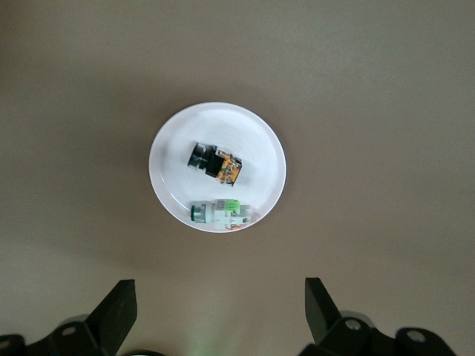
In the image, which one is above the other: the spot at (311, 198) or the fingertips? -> The spot at (311, 198).
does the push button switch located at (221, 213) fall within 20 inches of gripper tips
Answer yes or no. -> Yes.
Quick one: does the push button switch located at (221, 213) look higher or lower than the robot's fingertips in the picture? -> Higher.
